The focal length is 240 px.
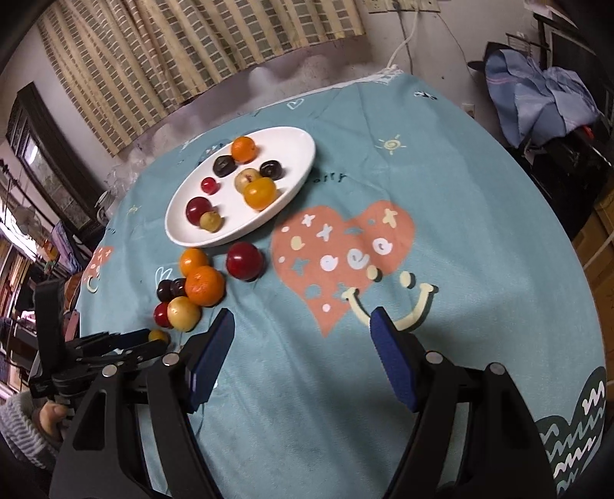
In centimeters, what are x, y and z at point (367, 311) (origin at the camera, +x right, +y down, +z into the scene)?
(5.1, 4.8, 18.0)

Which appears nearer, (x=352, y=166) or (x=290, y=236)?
(x=290, y=236)

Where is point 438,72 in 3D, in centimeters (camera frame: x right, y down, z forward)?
(62.0, -82.2, 71.9)

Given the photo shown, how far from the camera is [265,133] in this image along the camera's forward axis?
14.95 inches

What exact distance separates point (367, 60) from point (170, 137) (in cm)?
106.2

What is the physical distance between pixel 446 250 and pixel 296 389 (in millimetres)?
170

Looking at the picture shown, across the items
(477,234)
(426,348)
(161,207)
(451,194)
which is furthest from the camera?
(161,207)

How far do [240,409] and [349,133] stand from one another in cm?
37.7

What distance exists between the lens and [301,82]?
0.861m

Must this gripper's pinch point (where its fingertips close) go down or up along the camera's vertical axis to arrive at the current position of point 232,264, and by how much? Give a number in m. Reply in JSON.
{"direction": "up", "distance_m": 0.023}

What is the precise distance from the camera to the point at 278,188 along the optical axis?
30.5 cm

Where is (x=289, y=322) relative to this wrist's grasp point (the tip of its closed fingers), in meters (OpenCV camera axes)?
(-0.014, 0.026, 0.071)

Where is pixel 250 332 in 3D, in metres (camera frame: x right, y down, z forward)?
(-0.050, 0.076, 0.208)

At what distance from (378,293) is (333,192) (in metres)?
0.135

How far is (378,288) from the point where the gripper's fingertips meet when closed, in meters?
0.082

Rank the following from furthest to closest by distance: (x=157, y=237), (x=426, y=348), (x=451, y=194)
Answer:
1. (x=157, y=237)
2. (x=451, y=194)
3. (x=426, y=348)

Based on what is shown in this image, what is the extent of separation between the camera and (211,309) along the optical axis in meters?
0.238

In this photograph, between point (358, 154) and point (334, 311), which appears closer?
point (334, 311)

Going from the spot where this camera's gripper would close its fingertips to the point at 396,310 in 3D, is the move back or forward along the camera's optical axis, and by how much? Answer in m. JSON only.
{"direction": "forward", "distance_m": 0.040}

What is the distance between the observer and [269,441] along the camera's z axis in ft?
0.468

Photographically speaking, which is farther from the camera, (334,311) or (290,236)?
(290,236)

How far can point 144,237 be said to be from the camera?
0.391m

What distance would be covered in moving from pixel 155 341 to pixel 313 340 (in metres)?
0.173

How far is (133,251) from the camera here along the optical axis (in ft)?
1.239

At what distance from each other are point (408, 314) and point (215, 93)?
1.167 m

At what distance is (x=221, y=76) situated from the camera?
70.9 cm

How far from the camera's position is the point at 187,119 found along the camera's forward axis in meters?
0.963
